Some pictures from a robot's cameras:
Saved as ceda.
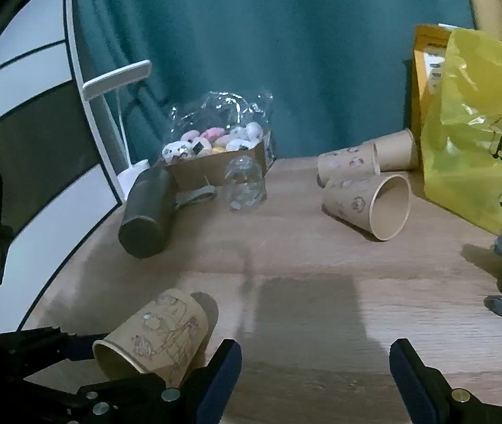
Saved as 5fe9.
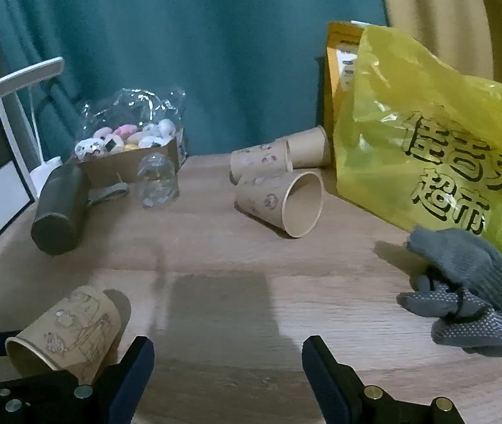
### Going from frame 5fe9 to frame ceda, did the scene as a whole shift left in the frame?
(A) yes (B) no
B

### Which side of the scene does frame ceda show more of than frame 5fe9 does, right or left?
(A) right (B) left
B

